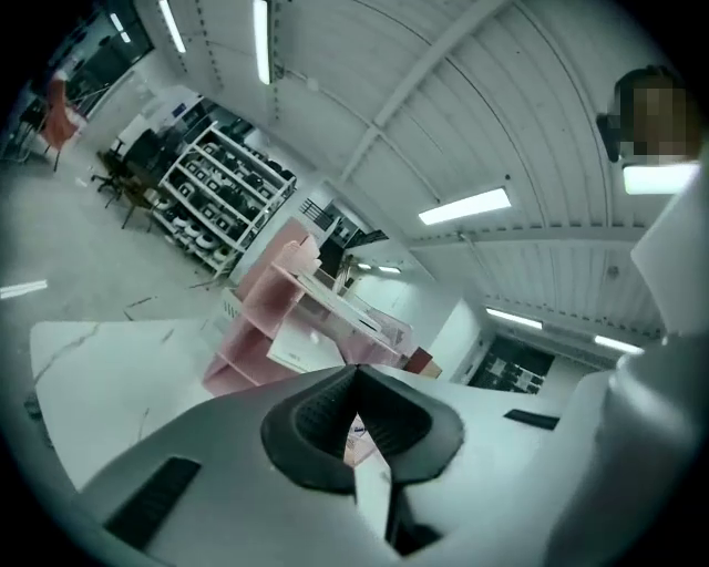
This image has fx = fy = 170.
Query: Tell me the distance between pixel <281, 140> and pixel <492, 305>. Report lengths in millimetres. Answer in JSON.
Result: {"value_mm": 5616}
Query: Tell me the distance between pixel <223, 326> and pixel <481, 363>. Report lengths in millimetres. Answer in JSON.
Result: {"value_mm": 5812}
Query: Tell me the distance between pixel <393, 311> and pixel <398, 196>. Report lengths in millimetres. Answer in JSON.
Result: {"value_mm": 2984}
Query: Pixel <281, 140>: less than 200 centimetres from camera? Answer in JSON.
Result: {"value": false}
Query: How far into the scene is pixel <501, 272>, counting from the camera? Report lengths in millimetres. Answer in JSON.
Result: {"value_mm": 2365}
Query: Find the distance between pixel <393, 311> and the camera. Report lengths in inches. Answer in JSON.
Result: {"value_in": 178.0}
